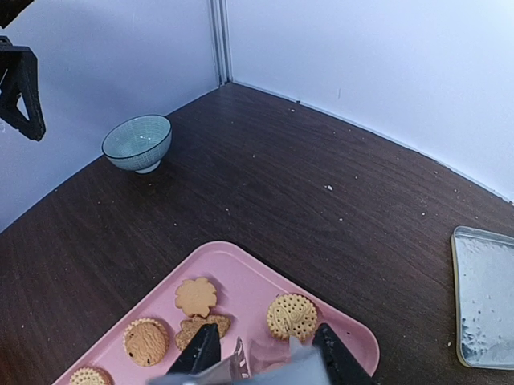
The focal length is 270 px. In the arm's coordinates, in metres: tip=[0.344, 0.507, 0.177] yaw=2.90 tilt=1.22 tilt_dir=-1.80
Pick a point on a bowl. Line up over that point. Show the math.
Bowl: pixel (127, 138)
Going straight down, the gripper lands at: (270, 379)
Error right in the picture ≈ -0.224 m
Error up in the picture ≈ 0.321 m
Picture right, in the arm's axes = (cos(yaw), sin(yaw)) = (cos(2.90), sin(2.90)) = (-0.971, 0.239)
Picture up, in the arm's axes = (-sin(yaw), cos(yaw)) = (-0.239, -0.971)
Move = error right × picture right + error up × picture up = -0.224 × (-0.971, 0.239) + 0.321 × (-0.239, -0.971) = (0.141, -0.365) m
Goal = tip + move = (0.344, 0.507) + (0.141, -0.365) = (0.485, 0.142) m
Distance to move = √(0.141² + (-0.365)²) = 0.391 m
Already lined up (within 0.02 m)? 0.391 ≥ 0.02, so no
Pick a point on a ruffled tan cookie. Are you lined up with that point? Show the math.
Ruffled tan cookie: pixel (145, 338)
Going straight down, the gripper lands at: (270, 379)
Error right in the picture ≈ -0.114 m
Error up in the picture ≈ 0.028 m
Picture right, in the arm's axes = (cos(yaw), sin(yaw)) = (cos(2.90), sin(2.90)) = (-0.971, 0.239)
Picture up, in the arm's axes = (-sin(yaw), cos(yaw)) = (-0.239, -0.971)
Move = error right × picture right + error up × picture up = -0.114 × (-0.971, 0.239) + 0.028 × (-0.239, -0.971) = (0.104, -0.054) m
Goal = tip + move = (0.344, 0.507) + (0.104, -0.054) = (0.448, 0.453) m
Distance to move = √(0.104² + (-0.054)²) = 0.117 m
Lined up (within 0.02 m)? 0.117 ≥ 0.02, so no
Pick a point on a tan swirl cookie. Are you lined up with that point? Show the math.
Tan swirl cookie: pixel (195, 298)
Going straight down, the gripper lands at: (270, 379)
Error right in the picture ≈ -0.072 m
Error up in the picture ≈ 0.076 m
Picture right, in the arm's axes = (cos(yaw), sin(yaw)) = (cos(2.90), sin(2.90)) = (-0.971, 0.239)
Picture up, in the arm's axes = (-sin(yaw), cos(yaw)) = (-0.239, -0.971)
Move = error right × picture right + error up × picture up = -0.072 × (-0.971, 0.239) + 0.076 × (-0.239, -0.971) = (0.052, -0.091) m
Goal = tip + move = (0.344, 0.507) + (0.052, -0.091) = (0.396, 0.416) m
Distance to move = √(0.052² + (-0.091)²) = 0.105 m
Lined up (within 0.02 m)? 0.105 ≥ 0.02, so no
